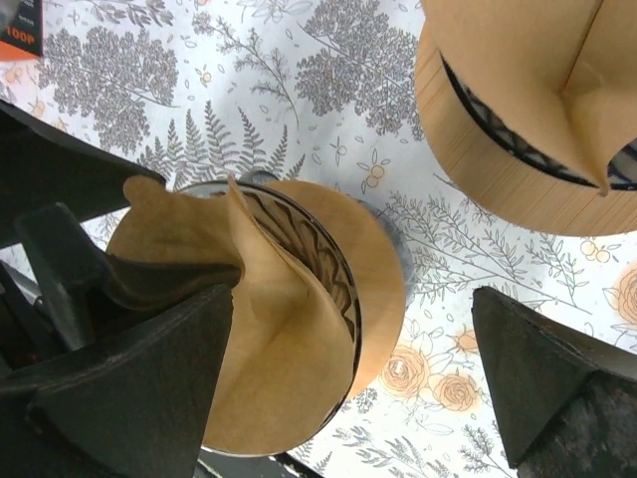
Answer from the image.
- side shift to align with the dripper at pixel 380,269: 0.014 meters right
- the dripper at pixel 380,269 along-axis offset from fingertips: 0.041 meters
